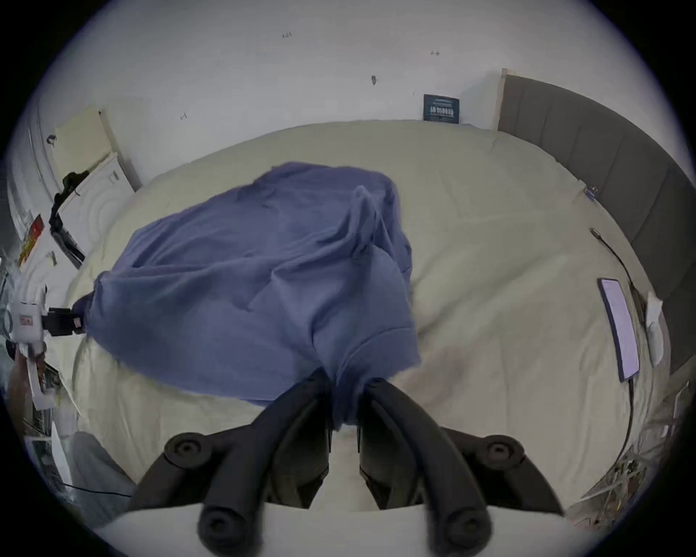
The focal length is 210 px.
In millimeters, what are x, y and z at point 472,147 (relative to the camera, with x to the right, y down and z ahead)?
(318, -334, 393)

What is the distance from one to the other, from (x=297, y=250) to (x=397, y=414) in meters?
0.17

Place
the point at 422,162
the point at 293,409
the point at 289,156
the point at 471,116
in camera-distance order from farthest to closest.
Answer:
the point at 471,116 → the point at 289,156 → the point at 422,162 → the point at 293,409

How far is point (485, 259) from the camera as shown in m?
0.19

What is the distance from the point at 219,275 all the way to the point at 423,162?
386 millimetres

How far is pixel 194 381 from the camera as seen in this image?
13.6 cm

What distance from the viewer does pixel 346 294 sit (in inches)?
6.42

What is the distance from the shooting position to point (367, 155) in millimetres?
376

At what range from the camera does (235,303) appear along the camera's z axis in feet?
0.57

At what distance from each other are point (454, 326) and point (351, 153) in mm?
395

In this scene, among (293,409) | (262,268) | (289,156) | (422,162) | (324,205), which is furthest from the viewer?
(289,156)

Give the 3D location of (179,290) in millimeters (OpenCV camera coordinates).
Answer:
(-186, 13, 177)

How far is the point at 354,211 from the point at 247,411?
0.21 meters

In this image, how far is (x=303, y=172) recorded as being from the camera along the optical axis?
11.28 inches

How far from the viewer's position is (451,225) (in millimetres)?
228

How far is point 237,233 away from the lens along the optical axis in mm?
241

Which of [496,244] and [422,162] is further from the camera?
[422,162]

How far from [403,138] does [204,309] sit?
0.56 metres

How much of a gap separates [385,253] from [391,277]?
2.6 cm

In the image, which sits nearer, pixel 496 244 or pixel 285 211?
pixel 496 244

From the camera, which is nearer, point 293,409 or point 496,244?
point 293,409

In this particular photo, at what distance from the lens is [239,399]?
131mm

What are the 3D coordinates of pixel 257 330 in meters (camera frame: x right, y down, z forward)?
(-0.076, 0.044, 0.158)
